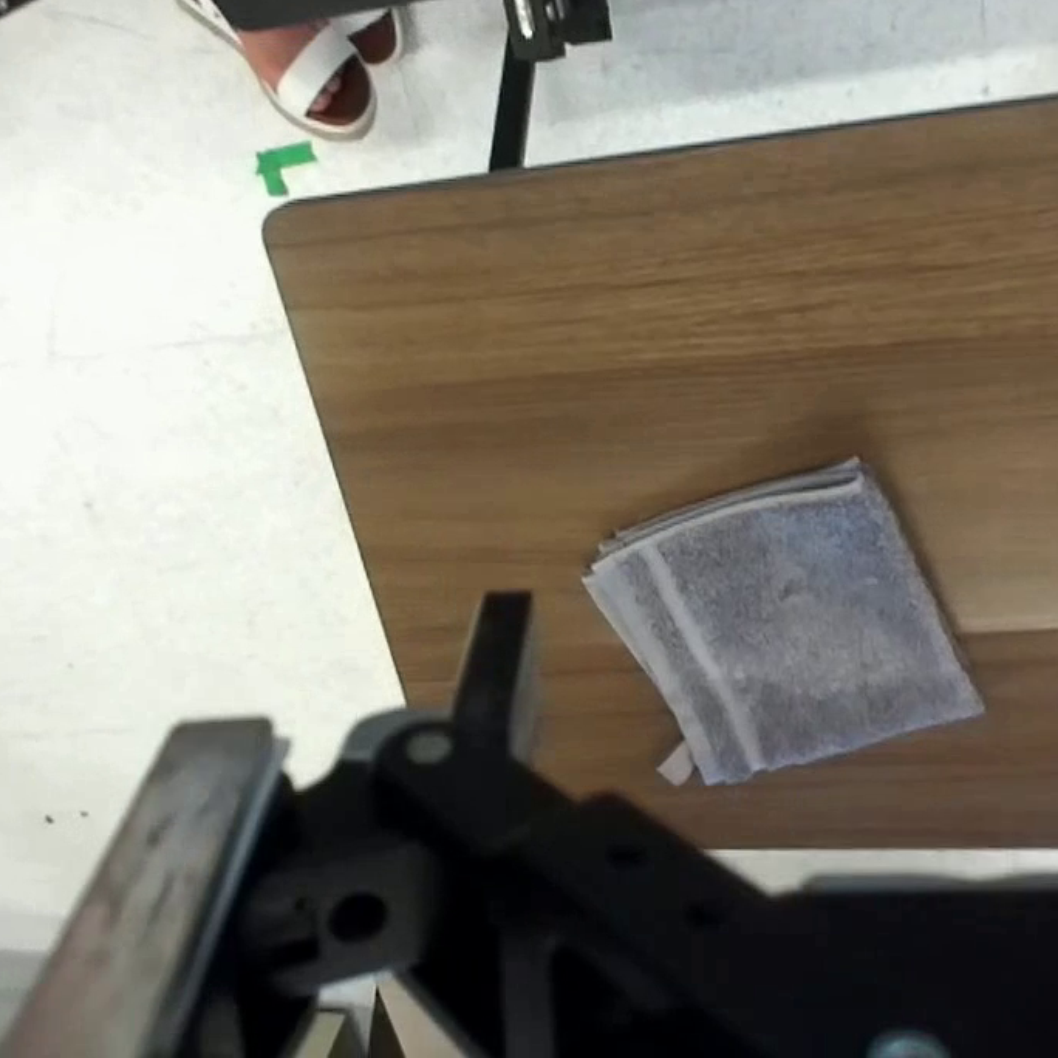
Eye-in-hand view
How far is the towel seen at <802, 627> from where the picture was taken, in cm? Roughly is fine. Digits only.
61
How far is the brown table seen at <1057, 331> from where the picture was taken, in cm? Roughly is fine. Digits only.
55
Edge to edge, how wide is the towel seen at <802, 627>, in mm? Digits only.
164
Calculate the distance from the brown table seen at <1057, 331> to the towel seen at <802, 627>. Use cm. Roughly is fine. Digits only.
20
